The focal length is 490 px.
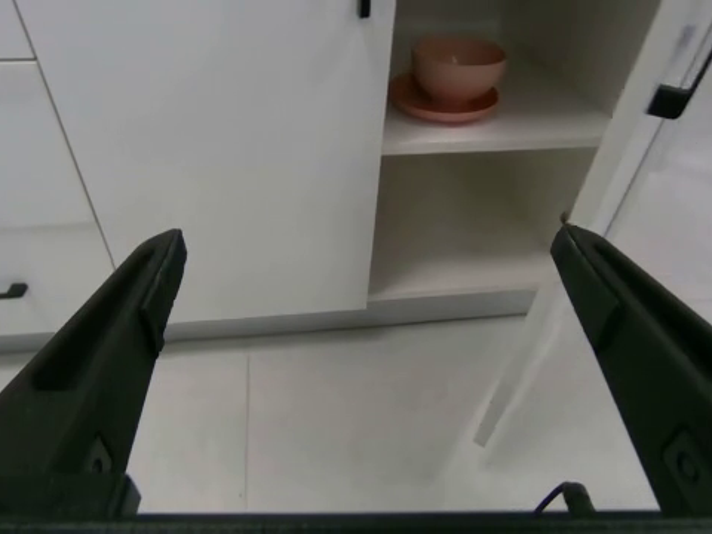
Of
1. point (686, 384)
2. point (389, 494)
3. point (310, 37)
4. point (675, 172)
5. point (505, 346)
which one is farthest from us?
point (675, 172)

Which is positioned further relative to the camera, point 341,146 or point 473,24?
point 473,24

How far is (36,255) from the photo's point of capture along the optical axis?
65.2 cm

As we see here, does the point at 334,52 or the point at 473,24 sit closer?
the point at 334,52

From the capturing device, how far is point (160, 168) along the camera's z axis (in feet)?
1.95

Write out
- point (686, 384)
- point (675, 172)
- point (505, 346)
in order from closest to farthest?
point (686, 384), point (505, 346), point (675, 172)

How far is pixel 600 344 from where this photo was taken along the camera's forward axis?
0.368 ft

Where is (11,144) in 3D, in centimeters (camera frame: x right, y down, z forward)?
(-39.9, -14.2, 55.2)

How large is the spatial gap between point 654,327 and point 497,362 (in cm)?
81.8

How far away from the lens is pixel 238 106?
0.56 m

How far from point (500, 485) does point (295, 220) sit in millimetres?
488

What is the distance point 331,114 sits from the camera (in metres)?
0.59

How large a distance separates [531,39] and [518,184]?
0.878ft

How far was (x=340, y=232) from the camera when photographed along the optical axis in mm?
702

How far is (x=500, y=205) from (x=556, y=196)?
14.1 centimetres

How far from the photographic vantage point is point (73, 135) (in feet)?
1.82

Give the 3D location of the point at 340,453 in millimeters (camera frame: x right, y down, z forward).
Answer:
(-23, 281, 735)

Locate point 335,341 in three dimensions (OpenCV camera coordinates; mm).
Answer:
(-36, 135, 880)

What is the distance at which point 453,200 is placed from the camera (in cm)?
100.0

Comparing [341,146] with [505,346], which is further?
[505,346]

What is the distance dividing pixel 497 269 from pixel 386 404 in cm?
31.2

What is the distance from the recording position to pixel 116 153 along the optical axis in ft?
1.89

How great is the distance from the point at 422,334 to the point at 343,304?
7.35 inches
